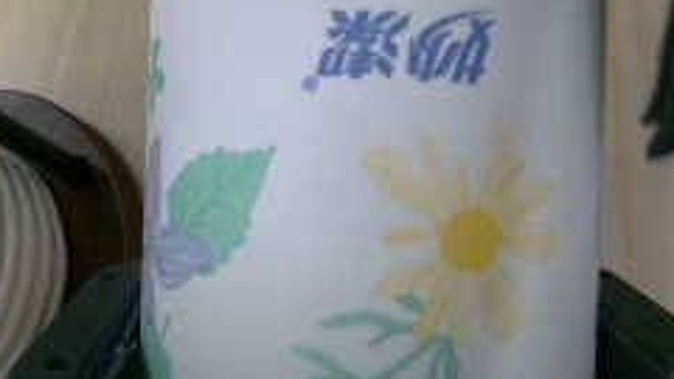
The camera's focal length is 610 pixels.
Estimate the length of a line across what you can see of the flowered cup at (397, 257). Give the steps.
Physical size: about 4.4 cm
Endpoints: (146, 252), (596, 261)
Size in the image = sqrt((596 - 146)^2 + (261 - 252)^2) = 450 px
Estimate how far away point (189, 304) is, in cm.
5.6
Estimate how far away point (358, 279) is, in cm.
5.0
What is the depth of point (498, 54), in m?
0.049
